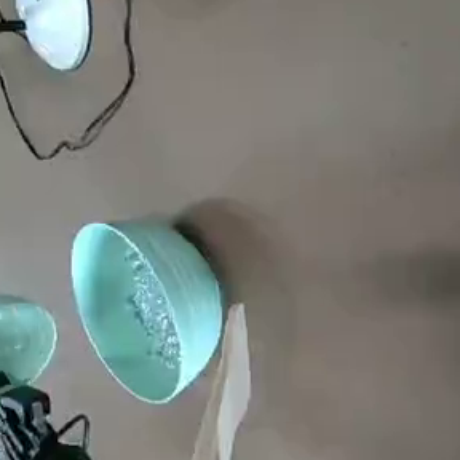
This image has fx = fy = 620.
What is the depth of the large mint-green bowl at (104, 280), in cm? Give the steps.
Real size ~ 19.4 cm
Edge pixels: (146, 222), (146, 400)
Size in the image = 400 - 222 = 178 px
Depth = focal length * real size / size in the image = 620 * 19.4 / 178 = 67.6 cm
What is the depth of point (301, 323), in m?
0.592
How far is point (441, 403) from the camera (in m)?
0.499
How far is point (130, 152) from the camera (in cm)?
70.4
